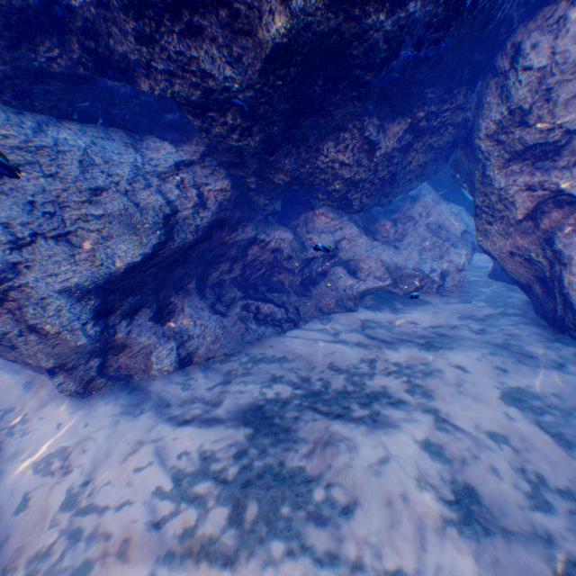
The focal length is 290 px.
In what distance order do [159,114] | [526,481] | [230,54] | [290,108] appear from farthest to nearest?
[159,114] → [290,108] → [230,54] → [526,481]

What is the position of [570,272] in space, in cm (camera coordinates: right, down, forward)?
(404, -23, 412)

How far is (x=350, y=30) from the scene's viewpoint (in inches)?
110

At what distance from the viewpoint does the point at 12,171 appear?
2992 mm

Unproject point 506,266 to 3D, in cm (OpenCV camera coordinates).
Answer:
(382, -37, 505)

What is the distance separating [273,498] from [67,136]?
4691 millimetres

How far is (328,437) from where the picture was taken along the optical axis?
9.63 ft

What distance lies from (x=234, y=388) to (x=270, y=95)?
3.61 m

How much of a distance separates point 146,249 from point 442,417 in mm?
4170

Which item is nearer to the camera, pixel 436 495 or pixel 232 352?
pixel 436 495

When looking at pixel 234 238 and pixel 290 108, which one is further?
pixel 234 238

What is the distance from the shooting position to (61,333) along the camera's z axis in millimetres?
3824

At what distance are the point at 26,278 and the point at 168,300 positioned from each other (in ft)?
5.87

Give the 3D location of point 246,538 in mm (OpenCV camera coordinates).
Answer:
(-316, 1890, 2172)

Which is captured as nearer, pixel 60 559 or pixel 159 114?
pixel 60 559

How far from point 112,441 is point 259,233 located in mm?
3999

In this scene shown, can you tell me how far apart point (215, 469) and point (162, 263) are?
290 centimetres

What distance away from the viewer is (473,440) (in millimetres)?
2768

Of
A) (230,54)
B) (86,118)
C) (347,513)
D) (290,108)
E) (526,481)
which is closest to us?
(347,513)

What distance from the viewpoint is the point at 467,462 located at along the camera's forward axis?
259cm

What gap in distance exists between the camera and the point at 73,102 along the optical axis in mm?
3557

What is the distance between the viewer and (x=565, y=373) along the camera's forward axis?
3537mm

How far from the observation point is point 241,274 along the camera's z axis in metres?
5.92
